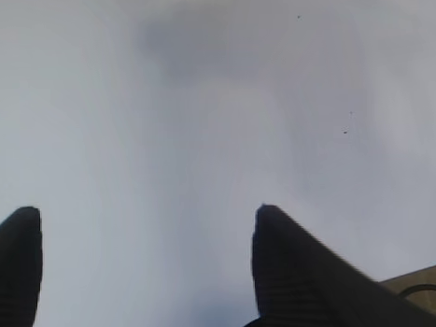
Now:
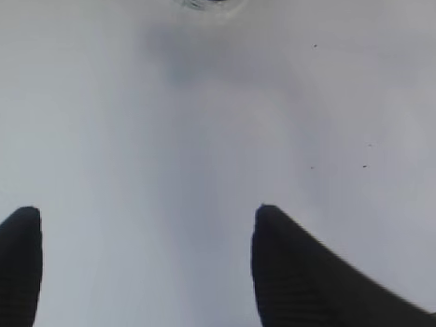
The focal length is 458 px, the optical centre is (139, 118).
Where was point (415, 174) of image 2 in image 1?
[396, 139]
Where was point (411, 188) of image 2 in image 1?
[392, 152]
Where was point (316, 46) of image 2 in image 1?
[300, 16]
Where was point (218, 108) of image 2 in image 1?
[205, 78]
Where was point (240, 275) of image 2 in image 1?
[227, 236]
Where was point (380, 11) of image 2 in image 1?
out of view
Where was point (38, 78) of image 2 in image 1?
[30, 49]
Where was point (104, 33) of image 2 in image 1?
[93, 5]
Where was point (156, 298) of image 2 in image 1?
[147, 259]
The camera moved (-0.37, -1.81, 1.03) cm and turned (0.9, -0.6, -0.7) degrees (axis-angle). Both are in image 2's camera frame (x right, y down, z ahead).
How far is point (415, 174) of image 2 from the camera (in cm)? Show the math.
Same point in image 1: (396, 139)
Lens distortion: small
Corrected for the turn = (396, 139) rotated by (-0.9, 0.6, 0.7) degrees = (402, 150)
Parallax in y = 150 - 174 = -24 px
Pixels from centre = 150 - 118 = 32 px
Depth = (focal length * move down - pixels from centre * move ahead) / parallax = (458 * (-1.81) - 32 * 1.03) / (-24) = (-828.98 - 32.96) / (-24) = -861.94 / (-24) = 35.9 cm
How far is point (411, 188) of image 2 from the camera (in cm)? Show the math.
Same point in image 1: (392, 152)
Lens distortion: small
Corrected for the turn = (392, 152) rotated by (-0.9, 0.6, 0.7) degrees = (398, 163)
Parallax in y = 163 - 188 = -25 px
Pixels from centre = 163 - 118 = 45 px
Depth = (focal length * move down - pixels from centre * move ahead) / parallax = (458 * (-1.81) - 45 * 1.03) / (-25) = (-828.98 - 46.35) / (-25) = -875.33 / (-25) = 35.0 cm
